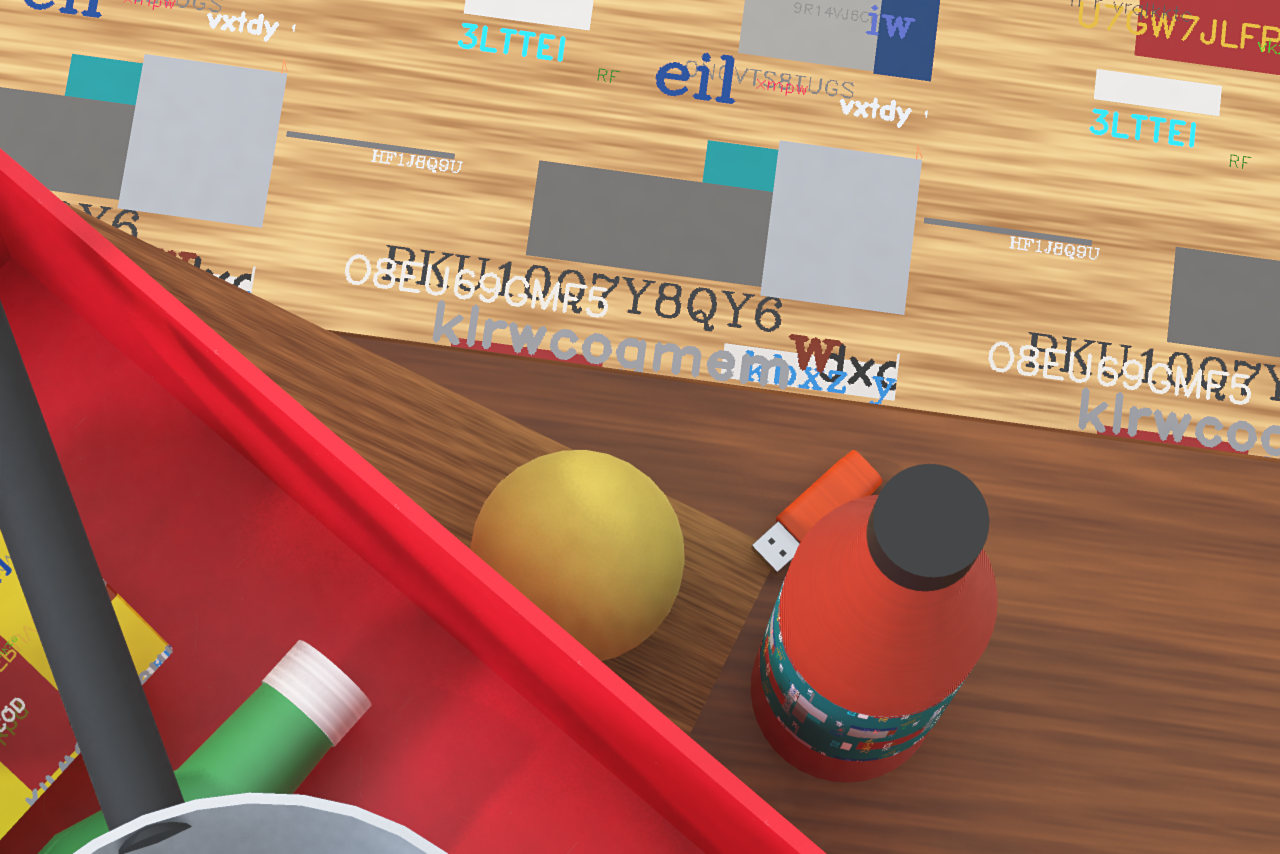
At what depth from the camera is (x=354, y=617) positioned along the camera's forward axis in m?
1.148

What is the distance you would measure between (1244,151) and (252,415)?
897 millimetres

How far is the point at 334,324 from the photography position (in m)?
1.819

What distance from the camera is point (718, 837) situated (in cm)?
109.3

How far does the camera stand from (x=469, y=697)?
1.143m

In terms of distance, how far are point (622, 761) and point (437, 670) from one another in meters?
0.074

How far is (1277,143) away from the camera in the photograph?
1.865 m

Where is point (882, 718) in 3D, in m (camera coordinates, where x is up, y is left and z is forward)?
(-0.083, -0.069, 1.036)

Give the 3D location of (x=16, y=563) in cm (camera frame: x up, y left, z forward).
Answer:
(-3.8, 17.3, 100.4)

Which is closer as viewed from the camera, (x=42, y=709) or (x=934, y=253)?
(x=42, y=709)

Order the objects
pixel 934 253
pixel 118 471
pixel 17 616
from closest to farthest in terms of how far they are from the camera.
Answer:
pixel 17 616 → pixel 118 471 → pixel 934 253

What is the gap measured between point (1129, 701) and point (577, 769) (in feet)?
0.584

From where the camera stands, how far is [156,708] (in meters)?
1.138

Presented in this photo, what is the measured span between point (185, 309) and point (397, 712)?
163mm

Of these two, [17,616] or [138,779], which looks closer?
[138,779]

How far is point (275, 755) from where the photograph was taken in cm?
109.2

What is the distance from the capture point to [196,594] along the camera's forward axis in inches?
45.20
